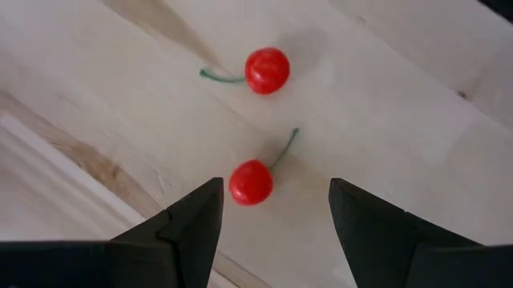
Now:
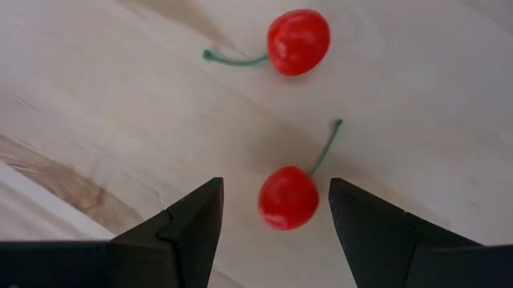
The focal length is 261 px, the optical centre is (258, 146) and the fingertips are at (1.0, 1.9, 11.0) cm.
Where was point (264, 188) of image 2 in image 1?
[233, 174]
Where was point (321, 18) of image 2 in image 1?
[284, 56]
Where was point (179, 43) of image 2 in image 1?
[181, 61]
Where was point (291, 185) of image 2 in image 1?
[253, 173]
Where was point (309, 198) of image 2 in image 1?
[267, 183]
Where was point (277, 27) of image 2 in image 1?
[253, 59]
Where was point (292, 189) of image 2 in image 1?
[254, 176]
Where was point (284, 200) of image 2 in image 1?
[247, 183]
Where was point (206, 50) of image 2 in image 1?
[201, 69]
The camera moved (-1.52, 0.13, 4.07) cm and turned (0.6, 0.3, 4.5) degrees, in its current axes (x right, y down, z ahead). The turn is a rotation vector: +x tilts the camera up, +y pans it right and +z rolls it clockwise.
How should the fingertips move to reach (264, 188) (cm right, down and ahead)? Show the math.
In image 1: (233, 174)
Lens distortion: small
Corrected for the turn = (233, 174) rotated by (-0.6, -0.3, -4.5) degrees = (234, 179)
Disparity in x = 234 − 264 = -30 px
Pixels from centre = 234 − 258 = -24 px
Depth = (focal length × move right − pixels from centre × move ahead) ÷ disparity = (261 × (-1.52) − (-24) × 4.07) ÷ (-30) = (-396.72 − (-97.68)) ÷ (-30) = -299.04 ÷ (-30) = 10.0 cm
Right of the camera = (x − centre x) × depth ÷ focal length = (264 − 258) × 10.0 ÷ 261 = 0.2 cm
Down from the camera = (y − centre y) × depth ÷ focal length = (188 − 146) × 10.0 ÷ 261 = 1.6 cm
Offset = (right, down, depth) − fingertips = (0.2, 1.6, 10.0) − (1.0, 1.9, 11.0) = (-0.8, -0.3, -1.0) cm
Between the fingers? yes
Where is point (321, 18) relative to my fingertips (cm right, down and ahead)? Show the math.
In image 1: (284, 56)
Lens distortion: small
Corrected for the turn = (284, 56) rotated by (-0.6, -0.3, -4.5) degrees = (276, 57)
Disparity in x = 276 − 321 = -45 px
Pixels from centre = 276 − 258 = 18 px
Depth = (focal length × move right − pixels from centre × move ahead) ÷ disparity = (261 × (-1.52) − 18 × 4.07) ÷ (-45) = (-396.72 − 73.26) ÷ (-45) = -469.98 ÷ (-45) = 10.4 cm
Right of the camera = (x − centre x) × depth ÷ focal length = (321 − 258) × 10.4 ÷ 261 = 2.5 cm
Down from the camera = (y − centre y) × depth ÷ focal length = (18 − 146) × 10.4 ÷ 261 = -5.1 cm
Offset = (right, down, depth) − fingertips = (2.5, -5.1, 10.4) − (1.0, 1.9, 11.0) = (1.5, -7.0, -0.6) cm
Between the fingers? no
